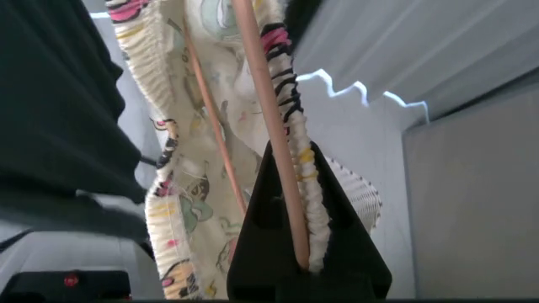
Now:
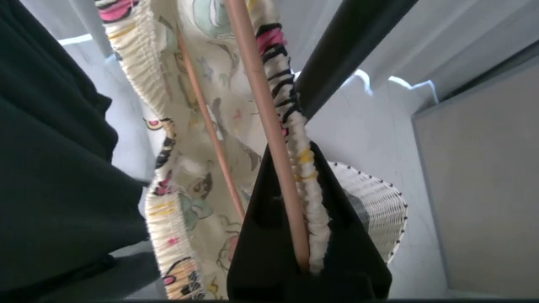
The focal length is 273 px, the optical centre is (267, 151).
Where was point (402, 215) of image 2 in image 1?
[376, 213]
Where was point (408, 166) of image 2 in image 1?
[393, 178]
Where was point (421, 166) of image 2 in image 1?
[405, 180]
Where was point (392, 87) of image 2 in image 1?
[388, 102]
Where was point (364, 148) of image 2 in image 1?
[353, 155]
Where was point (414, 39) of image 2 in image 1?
[411, 58]
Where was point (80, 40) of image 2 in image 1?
[98, 17]
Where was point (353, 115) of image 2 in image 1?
[347, 123]
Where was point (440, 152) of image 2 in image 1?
[424, 168]
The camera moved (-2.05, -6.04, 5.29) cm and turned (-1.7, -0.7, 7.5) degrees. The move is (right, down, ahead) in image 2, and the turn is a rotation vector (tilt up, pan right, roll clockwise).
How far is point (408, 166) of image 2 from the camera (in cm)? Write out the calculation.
Same point in image 1: (393, 178)
Lens distortion: small
Without the rotation = (393, 178) rotated by (1.7, 0.7, -7.5) degrees = (399, 153)
Disparity in y = 153 - 166 = -13 px
Pixels from centre = 153 - 151 = 2 px
Depth = (focal length * move down - pixels from centre * move ahead) / disparity = (273 * (-6.04) - 2 * 5.29) / (-13) = (-1648.92 - 10.58) / (-13) = -1659.5 / (-13) = 127.7 cm
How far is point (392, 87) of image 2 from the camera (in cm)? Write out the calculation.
Same point in image 1: (388, 102)
Lens distortion: small
Without the rotation = (388, 102) rotated by (1.7, 0.7, -7.5) degrees = (385, 78)
Disparity in y = 78 - 87 = -9 px, too small to triangulate
Depth: about 140.0 cm
